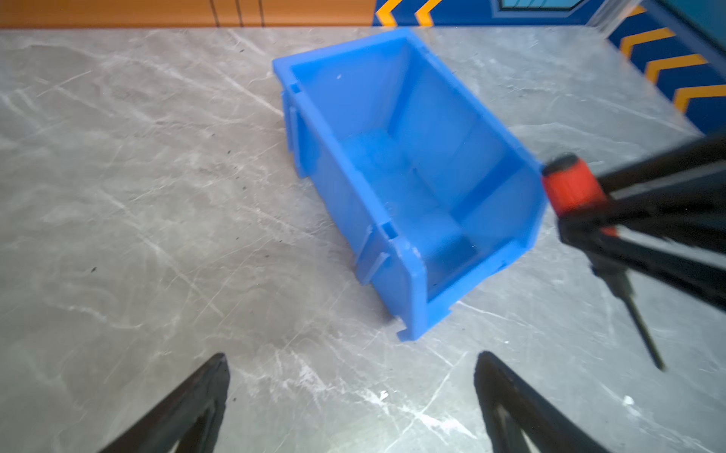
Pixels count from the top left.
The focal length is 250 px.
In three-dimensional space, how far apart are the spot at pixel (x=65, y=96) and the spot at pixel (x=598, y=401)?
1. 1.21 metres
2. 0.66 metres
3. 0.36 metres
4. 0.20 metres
2.

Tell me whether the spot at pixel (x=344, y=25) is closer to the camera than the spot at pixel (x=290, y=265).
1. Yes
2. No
2.

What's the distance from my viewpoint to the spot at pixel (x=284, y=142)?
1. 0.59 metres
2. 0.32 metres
2.

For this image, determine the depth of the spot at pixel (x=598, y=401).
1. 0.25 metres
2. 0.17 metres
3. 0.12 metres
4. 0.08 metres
1.

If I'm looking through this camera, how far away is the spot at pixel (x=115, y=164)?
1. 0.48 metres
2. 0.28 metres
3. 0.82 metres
2.

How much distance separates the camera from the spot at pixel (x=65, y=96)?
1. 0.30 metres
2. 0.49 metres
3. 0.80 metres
1.

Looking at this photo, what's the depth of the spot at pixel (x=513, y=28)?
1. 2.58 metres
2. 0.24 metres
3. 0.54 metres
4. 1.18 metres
3.

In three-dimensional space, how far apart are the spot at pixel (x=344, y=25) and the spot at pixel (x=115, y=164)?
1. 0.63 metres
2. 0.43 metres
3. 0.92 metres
2.

